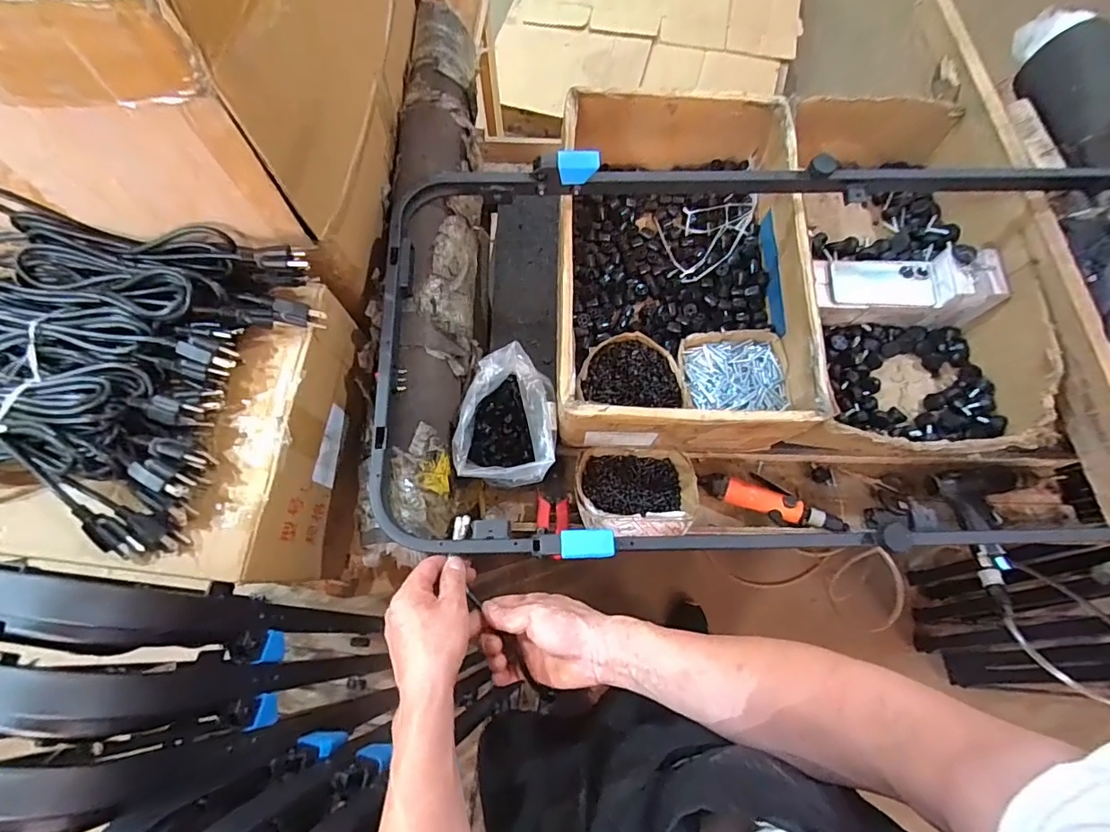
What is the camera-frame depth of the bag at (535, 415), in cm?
74.5
